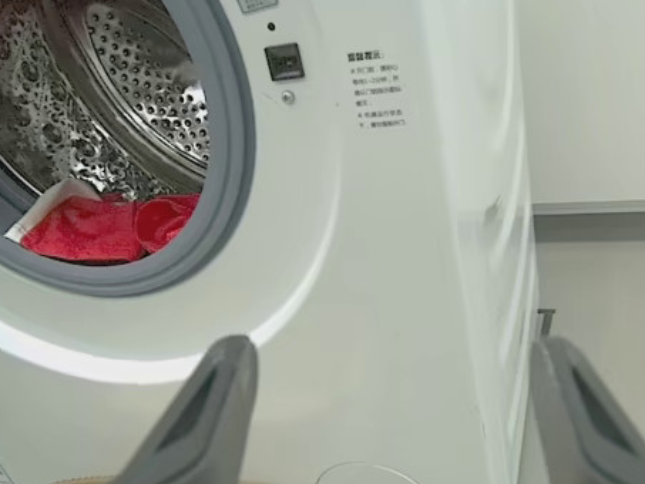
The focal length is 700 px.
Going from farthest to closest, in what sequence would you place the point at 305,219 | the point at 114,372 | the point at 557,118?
the point at 557,118
the point at 114,372
the point at 305,219

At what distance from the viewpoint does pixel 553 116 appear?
3.077ft

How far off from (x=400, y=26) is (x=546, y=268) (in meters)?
0.70

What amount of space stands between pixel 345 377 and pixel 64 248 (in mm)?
247

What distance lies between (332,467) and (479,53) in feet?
1.10

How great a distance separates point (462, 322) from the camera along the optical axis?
1.495ft

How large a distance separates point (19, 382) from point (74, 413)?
5.5cm

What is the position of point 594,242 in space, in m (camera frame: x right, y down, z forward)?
(0.401, 0.000, 1.027)

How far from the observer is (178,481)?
77mm

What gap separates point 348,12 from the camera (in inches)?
14.93

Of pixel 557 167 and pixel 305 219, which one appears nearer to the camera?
pixel 305 219

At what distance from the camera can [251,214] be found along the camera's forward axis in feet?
1.58

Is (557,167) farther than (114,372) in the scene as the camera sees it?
Yes

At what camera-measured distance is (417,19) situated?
0.37 meters

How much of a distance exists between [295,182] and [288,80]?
0.07m

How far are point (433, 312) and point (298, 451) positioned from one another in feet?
0.61

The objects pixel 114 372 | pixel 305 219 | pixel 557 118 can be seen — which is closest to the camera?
pixel 305 219

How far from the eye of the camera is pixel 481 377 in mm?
488

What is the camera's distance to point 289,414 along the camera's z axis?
544 millimetres

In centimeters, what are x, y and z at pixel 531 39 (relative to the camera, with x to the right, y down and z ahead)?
(26.4, -25.7, 89.7)

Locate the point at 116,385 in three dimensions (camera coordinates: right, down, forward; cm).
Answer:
(-17.1, 11.8, 58.7)

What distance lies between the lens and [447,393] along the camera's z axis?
1.603 ft
